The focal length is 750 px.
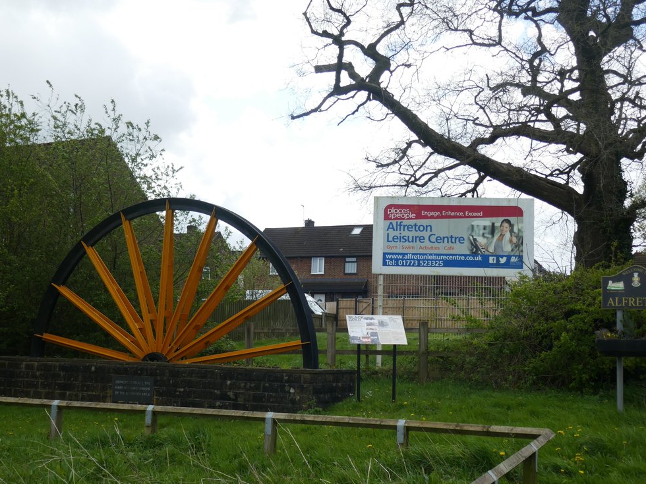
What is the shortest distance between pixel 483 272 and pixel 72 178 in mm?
9355

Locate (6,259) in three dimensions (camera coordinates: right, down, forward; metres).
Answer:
(-6.39, 0.35, 15.21)

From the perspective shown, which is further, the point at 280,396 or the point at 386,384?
the point at 386,384

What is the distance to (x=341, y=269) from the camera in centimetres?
4827

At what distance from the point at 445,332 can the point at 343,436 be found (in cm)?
681

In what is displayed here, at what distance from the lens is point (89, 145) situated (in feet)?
56.4

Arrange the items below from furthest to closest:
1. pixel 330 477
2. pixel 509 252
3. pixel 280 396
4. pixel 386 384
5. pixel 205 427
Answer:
pixel 509 252 > pixel 386 384 > pixel 280 396 > pixel 205 427 > pixel 330 477

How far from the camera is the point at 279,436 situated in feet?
28.4

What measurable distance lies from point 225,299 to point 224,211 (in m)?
7.39

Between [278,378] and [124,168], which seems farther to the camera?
[124,168]

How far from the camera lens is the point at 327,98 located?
61.5 feet

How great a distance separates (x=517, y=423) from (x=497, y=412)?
2.81ft

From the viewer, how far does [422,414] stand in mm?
10812

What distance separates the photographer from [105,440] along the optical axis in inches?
333

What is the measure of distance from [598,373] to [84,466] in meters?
8.64

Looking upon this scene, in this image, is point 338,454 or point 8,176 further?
point 8,176

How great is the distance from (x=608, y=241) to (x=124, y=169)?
11216 millimetres

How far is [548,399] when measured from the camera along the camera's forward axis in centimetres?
1172

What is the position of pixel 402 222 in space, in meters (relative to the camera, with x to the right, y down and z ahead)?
(1.80, -0.45, 16.82)

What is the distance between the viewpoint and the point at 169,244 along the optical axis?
14.5 meters

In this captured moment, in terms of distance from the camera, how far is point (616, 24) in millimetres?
16257

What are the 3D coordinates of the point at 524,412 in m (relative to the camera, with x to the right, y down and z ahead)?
(2.87, 2.43, 10.57)

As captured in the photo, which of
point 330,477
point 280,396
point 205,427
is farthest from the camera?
point 280,396
